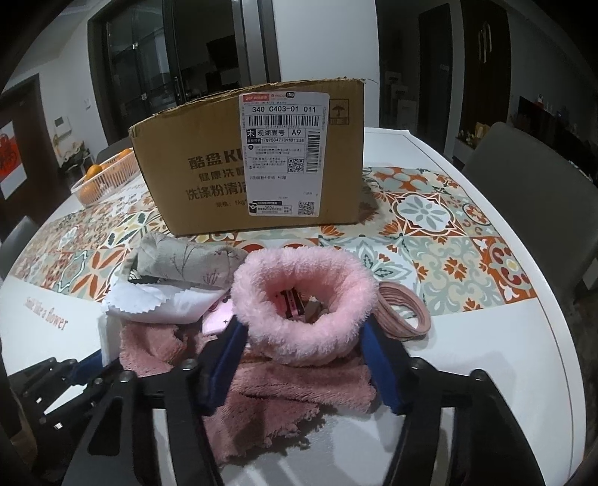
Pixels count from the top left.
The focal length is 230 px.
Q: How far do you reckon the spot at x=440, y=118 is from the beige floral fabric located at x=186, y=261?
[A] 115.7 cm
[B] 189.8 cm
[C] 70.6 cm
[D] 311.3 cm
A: D
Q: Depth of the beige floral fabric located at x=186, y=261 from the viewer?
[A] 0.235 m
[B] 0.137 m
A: B
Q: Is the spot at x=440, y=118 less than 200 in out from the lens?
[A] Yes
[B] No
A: A
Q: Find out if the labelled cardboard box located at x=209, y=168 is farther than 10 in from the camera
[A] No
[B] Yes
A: A
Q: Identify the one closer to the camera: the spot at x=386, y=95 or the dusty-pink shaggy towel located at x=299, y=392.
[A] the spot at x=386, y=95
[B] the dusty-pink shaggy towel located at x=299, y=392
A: B
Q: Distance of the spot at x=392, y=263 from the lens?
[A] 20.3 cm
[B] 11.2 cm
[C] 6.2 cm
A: A
